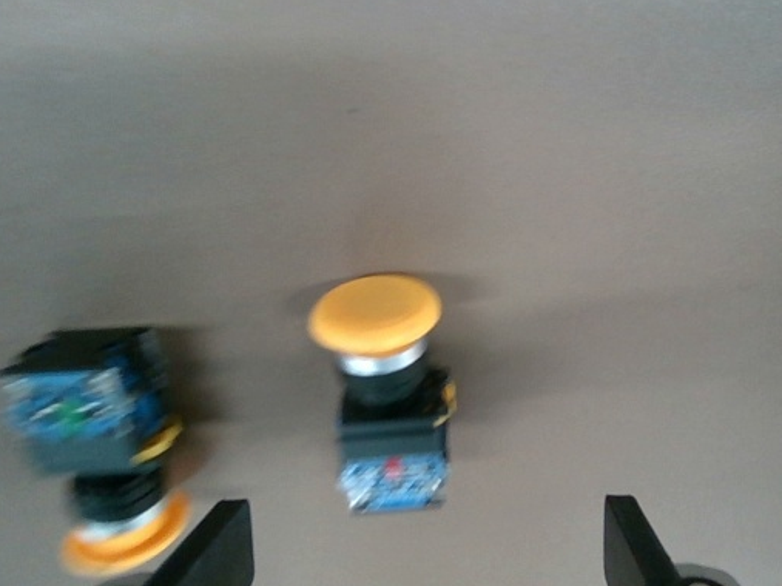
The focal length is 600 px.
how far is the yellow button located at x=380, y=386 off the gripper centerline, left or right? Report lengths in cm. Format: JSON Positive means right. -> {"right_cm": -1.7}
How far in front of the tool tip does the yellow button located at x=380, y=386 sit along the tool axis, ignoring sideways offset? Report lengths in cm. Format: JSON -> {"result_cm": 2.3}
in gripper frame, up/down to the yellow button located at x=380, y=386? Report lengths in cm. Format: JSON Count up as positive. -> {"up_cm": 2.9}
